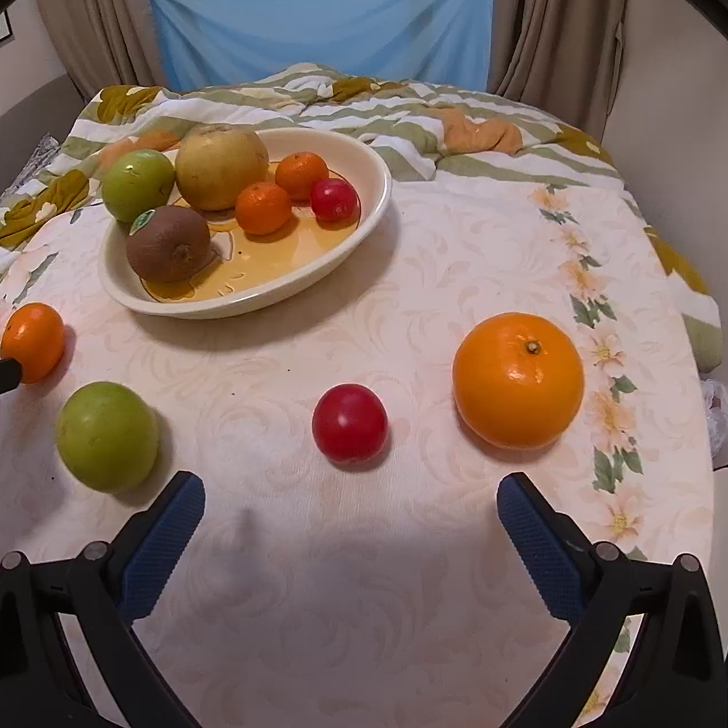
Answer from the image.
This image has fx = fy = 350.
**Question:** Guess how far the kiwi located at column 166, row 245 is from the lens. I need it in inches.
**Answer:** Its depth is about 6.6 in.

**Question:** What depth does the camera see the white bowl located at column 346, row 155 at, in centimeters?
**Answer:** 22.3 cm.

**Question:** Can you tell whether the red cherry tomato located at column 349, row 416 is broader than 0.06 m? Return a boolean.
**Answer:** False

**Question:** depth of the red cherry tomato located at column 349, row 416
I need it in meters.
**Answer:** 0.135 m.

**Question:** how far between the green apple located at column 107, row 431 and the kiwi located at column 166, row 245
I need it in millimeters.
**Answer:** The distance is about 108 mm.

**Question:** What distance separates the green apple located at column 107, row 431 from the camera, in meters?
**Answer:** The green apple located at column 107, row 431 sits about 0.120 m away.

